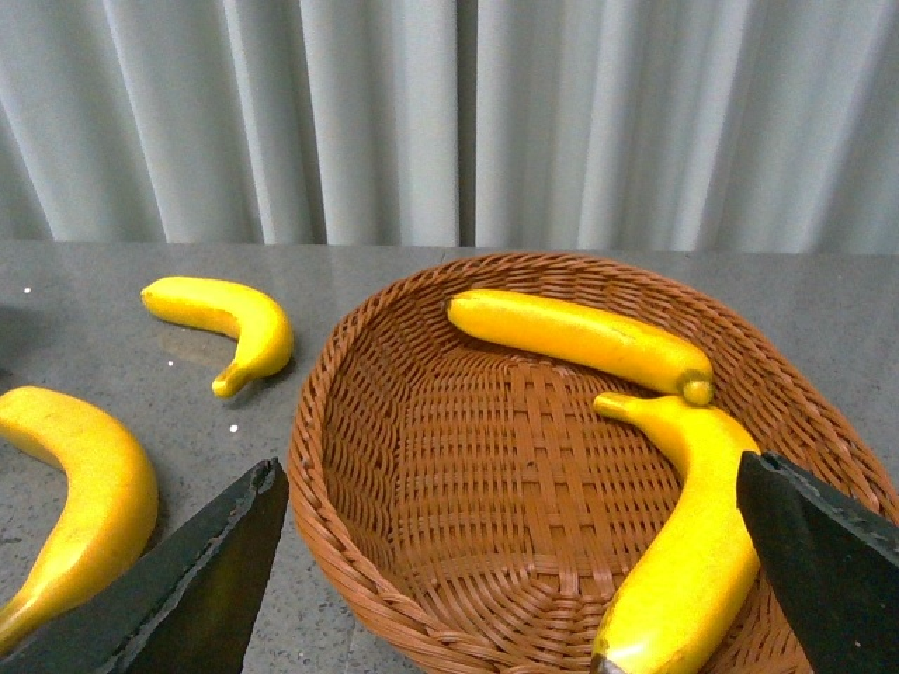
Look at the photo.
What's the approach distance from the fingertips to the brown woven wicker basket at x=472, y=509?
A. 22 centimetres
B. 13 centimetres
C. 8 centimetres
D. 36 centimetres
B. 13 centimetres
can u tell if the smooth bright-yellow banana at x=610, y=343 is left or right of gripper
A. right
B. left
A. right
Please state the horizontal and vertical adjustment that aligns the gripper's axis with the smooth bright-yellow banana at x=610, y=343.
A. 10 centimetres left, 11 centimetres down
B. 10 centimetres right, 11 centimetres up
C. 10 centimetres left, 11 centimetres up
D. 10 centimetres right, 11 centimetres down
D. 10 centimetres right, 11 centimetres down
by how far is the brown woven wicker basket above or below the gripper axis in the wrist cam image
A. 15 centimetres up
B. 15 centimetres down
B. 15 centimetres down
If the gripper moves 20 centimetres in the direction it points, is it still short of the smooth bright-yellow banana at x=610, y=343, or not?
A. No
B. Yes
B. Yes
